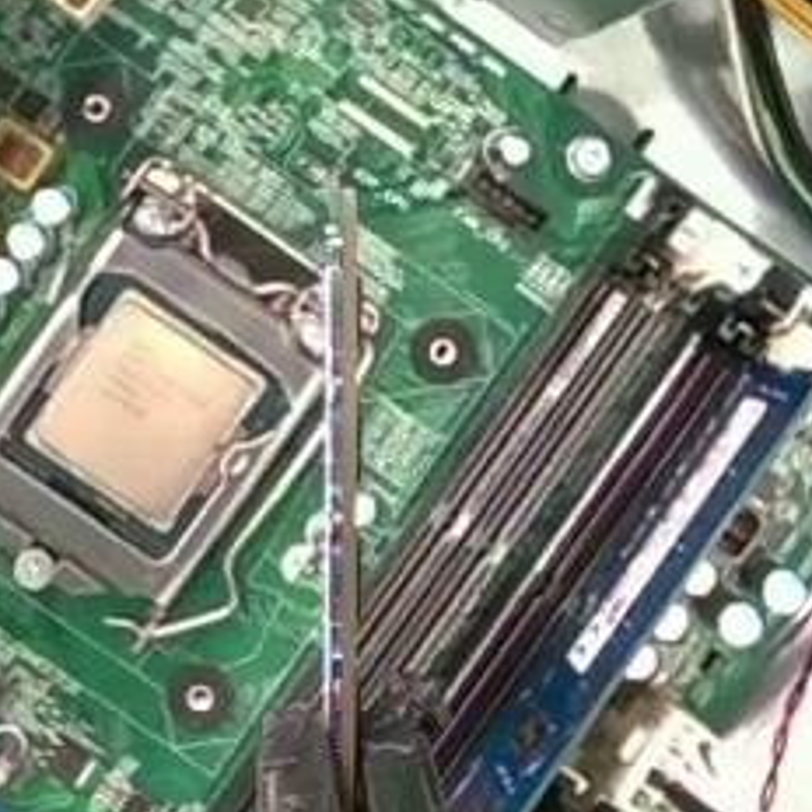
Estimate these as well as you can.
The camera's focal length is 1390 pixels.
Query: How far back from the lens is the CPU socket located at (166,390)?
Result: I'd say 24.1 cm.
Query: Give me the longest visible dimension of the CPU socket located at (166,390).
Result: That's around 6.7 cm.
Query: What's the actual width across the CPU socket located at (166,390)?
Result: Somewhere near 4.7 cm.
